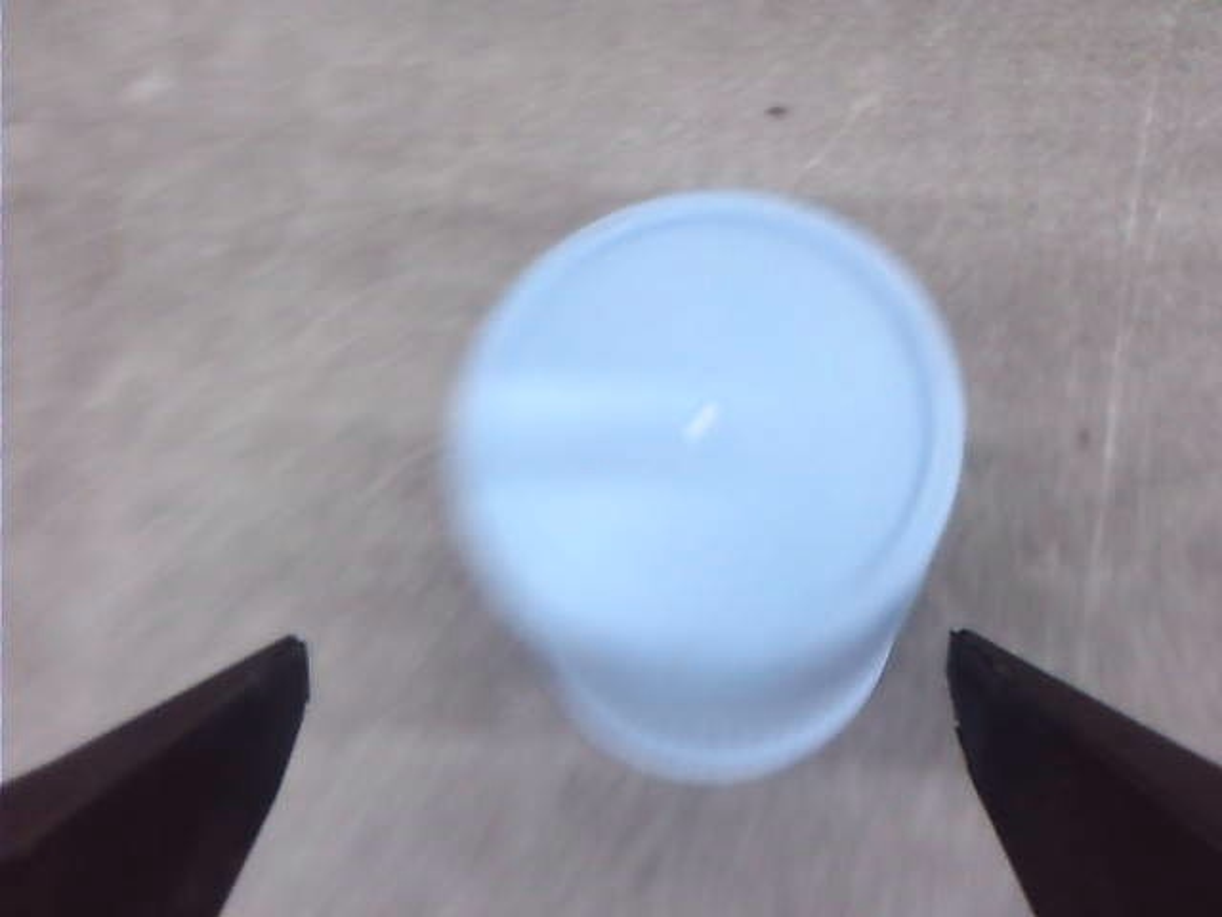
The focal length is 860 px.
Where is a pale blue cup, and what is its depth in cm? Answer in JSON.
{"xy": [707, 438], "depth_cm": 9.6}
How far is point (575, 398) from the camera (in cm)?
9.9
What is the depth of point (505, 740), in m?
0.193
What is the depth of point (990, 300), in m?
0.213
